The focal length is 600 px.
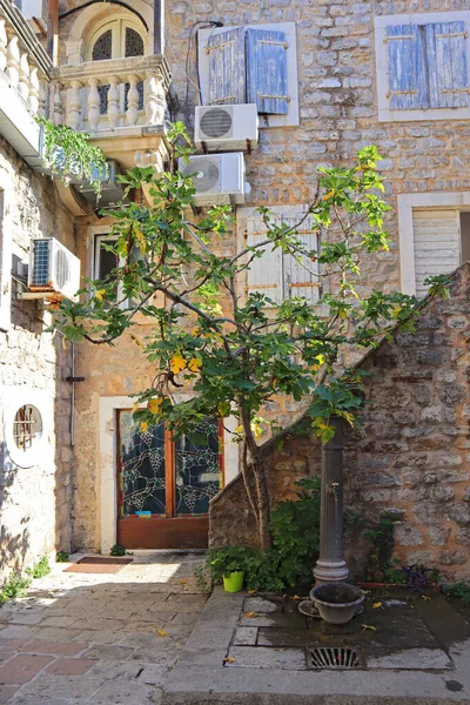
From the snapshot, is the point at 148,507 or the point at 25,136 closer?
the point at 25,136

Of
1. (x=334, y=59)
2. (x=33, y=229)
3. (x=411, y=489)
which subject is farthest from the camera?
(x=334, y=59)

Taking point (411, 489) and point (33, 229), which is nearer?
point (411, 489)

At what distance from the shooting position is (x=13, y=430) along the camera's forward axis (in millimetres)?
5961

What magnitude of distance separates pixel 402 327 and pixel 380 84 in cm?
409

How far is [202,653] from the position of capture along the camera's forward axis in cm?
376

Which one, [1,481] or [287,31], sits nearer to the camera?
[1,481]

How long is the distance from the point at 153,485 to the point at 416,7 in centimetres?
696

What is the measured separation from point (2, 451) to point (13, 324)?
125 cm

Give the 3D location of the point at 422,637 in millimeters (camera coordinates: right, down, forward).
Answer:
(1246, 1894, 3967)

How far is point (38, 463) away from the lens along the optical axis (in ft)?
20.7

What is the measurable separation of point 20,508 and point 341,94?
615cm

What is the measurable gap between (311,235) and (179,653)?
16.4 ft

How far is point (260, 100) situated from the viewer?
298 inches

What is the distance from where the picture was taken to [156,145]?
6.85 metres

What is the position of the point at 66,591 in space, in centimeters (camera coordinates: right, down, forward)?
(-160, 228, 568)

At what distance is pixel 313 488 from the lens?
5.09 metres

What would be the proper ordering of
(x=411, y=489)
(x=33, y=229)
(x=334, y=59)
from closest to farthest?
(x=411, y=489) → (x=33, y=229) → (x=334, y=59)

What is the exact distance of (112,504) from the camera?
7234mm

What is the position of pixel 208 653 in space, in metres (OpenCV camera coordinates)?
(-0.17, 1.90, 3.76)

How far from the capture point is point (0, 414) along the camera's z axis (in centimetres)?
563

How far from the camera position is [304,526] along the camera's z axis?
5031mm

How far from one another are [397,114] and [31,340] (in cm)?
519
